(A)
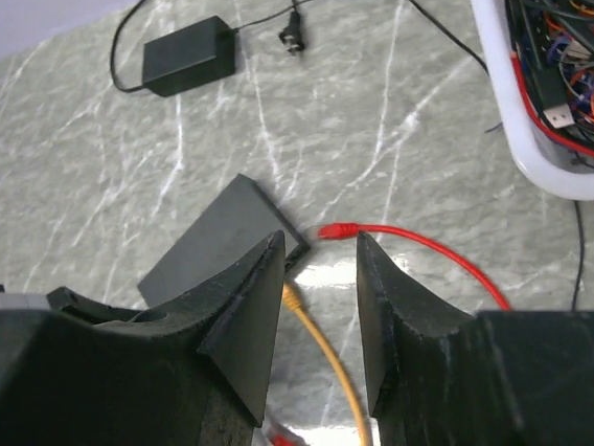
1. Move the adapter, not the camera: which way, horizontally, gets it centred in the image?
Right.
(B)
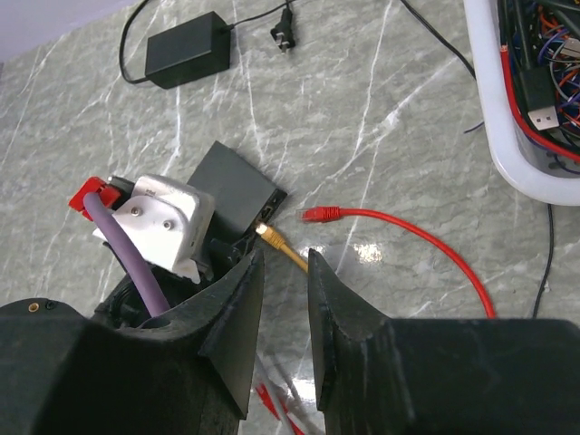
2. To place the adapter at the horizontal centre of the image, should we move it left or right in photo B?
Right.
